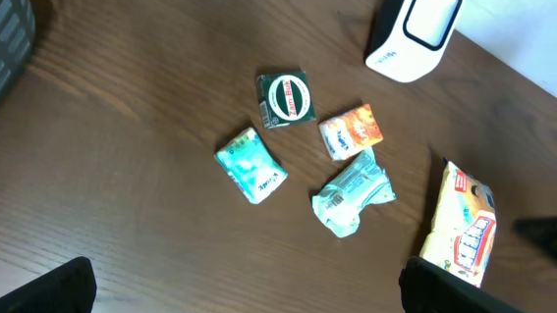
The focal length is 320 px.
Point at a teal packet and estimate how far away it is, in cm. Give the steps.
Position in the image: (246, 161)
Edges: (231, 139), (271, 192)
Apparent span = √((271 - 231)² + (192 - 139)²) = 66 px
Actual span ≈ 7.6 cm
Distance from the camera = focal length × actual span / apparent span = 320 × 7.6 / 66 = 36.8 cm
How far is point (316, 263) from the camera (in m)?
0.411
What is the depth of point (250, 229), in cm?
38.5
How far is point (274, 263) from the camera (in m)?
0.392
